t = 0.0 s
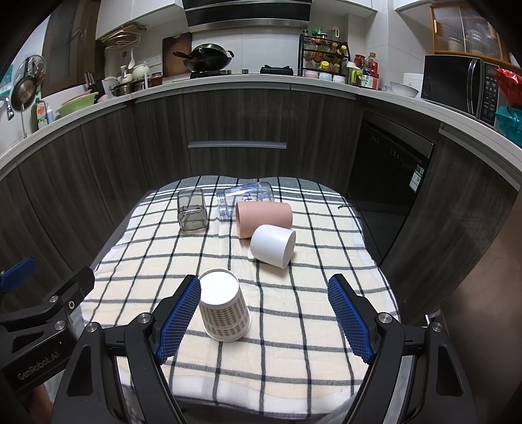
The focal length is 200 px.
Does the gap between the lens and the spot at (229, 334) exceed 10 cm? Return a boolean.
True
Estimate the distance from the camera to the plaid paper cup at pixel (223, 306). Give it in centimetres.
19.9
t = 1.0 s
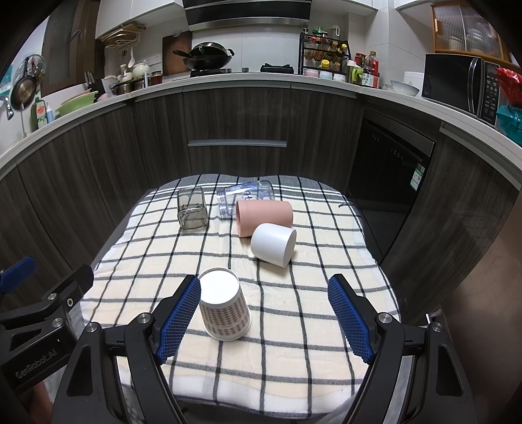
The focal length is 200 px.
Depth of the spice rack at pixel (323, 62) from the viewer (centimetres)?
95.2
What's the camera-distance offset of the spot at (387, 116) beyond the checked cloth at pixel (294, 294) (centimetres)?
31.4
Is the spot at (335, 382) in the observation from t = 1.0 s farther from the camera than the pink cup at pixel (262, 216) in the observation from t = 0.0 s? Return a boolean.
False
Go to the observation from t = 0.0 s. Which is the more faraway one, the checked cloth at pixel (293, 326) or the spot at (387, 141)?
spot at (387, 141)
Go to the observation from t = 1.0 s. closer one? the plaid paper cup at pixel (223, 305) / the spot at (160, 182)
plaid paper cup at pixel (223, 305)
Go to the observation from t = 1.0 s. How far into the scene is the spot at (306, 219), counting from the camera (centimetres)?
45.2
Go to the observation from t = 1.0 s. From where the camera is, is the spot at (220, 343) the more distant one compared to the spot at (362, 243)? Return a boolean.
False
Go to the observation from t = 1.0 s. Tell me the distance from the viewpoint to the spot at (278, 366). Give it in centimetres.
21.6
